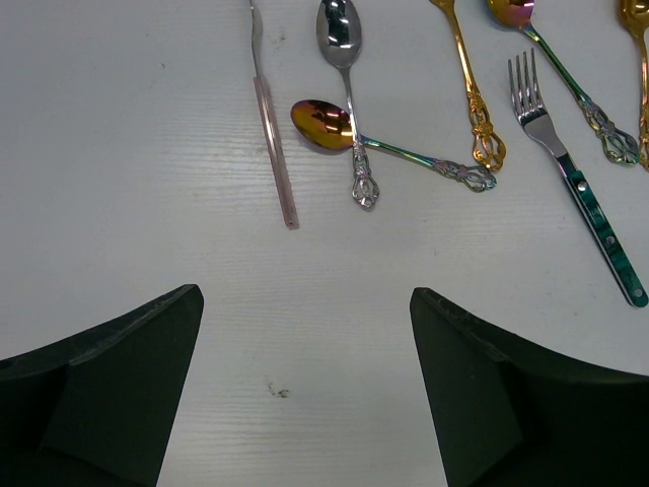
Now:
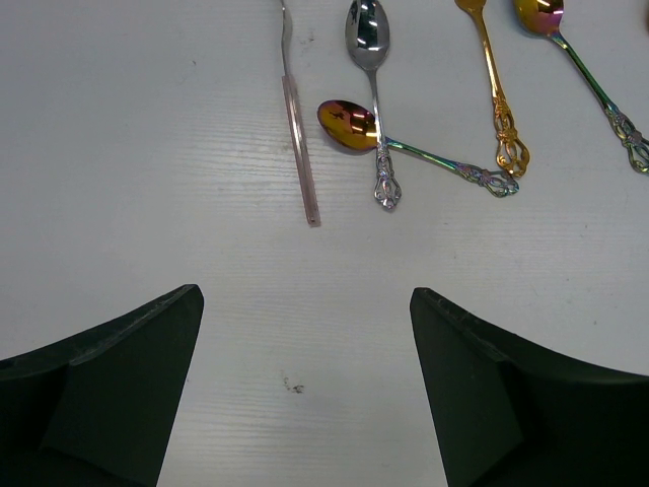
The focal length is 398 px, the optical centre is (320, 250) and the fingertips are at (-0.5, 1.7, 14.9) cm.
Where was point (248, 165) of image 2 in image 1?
[224, 169]
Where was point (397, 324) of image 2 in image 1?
[380, 324]
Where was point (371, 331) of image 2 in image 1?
[355, 332]
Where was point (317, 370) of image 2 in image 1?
[302, 374]
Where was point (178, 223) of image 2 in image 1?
[156, 230]
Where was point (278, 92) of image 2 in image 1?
[250, 93]
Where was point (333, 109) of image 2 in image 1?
[306, 109]
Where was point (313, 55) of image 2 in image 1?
[285, 54]
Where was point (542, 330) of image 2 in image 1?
[523, 323]
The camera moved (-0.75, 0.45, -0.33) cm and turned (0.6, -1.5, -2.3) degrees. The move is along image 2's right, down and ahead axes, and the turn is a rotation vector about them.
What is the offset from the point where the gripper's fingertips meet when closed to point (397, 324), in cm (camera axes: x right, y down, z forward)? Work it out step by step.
Match in image 1: (380, 324)
Lens distortion: small
With the camera's turn undone = (380, 324) rotated by (-0.6, 1.5, 2.3) degrees = (388, 331)
Shift in x = 388 - 397 = -9 px, too small to triangulate
Depth ~ 30.0 cm
Right of the camera = (x - centre x) * depth / focal length = (397 - 320) * 30.0 / 398 = 5.8 cm
Down from the camera = (y - centre y) * depth / focal length = (324 - 250) * 30.0 / 398 = 5.6 cm
Offset = (right, down, depth) - fingertips = (5.8, 5.6, 30.0) - (-0.5, 1.7, 14.9) = (6.3, 3.9, 15.1) cm
Would closing now pinch that exact spot? no
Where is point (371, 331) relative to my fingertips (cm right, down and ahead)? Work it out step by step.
Match in image 1: (355, 332)
Lens distortion: small
With the camera's turn undone = (355, 332) rotated by (-0.6, 1.5, 2.3) degrees = (362, 338)
Shift in x = 362 - 371 = -9 px, too small to triangulate
Depth ~ 29.9 cm
Right of the camera = (x - centre x) * depth / focal length = (371 - 320) * 29.9 / 398 = 3.8 cm
Down from the camera = (y - centre y) * depth / focal length = (331 - 250) * 29.9 / 398 = 6.1 cm
Offset = (right, down, depth) - fingertips = (3.8, 6.1, 29.9) - (-0.5, 1.7, 14.9) = (4.3, 4.4, 15.0) cm
Would closing now pinch that exact spot? no
